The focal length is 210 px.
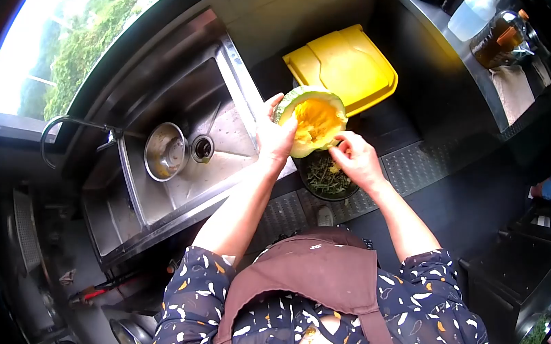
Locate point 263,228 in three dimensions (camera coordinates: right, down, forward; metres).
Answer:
(-0.085, 0.395, 1.424)

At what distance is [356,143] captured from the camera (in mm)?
374

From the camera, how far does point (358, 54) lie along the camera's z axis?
2.352 feet

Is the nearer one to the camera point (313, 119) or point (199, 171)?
point (313, 119)

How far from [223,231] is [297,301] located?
0.15 meters

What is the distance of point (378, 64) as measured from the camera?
70.8cm

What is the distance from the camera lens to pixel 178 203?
838mm

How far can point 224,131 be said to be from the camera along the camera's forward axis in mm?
816

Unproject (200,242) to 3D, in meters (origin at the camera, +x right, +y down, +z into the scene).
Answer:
(-0.118, 0.109, 0.301)

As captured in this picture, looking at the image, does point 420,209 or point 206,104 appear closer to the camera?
point 206,104

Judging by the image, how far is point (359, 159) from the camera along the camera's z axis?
35.8 cm

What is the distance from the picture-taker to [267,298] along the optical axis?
0.21m

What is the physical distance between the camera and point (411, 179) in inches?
45.83

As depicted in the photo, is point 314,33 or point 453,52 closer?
point 453,52

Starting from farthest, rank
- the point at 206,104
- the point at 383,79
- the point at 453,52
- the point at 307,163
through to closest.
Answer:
1. the point at 307,163
2. the point at 206,104
3. the point at 383,79
4. the point at 453,52

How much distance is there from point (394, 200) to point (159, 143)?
914 mm

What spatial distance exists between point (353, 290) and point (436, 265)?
0.18 metres

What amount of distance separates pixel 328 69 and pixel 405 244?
0.69 metres

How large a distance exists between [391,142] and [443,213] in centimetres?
65.6

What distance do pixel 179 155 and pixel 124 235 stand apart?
64.4cm

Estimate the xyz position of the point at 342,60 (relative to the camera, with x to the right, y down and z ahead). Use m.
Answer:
(0.258, -0.455, 0.730)

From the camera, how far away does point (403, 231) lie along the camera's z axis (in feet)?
1.01

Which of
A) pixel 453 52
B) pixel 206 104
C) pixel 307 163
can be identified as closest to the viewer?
pixel 453 52
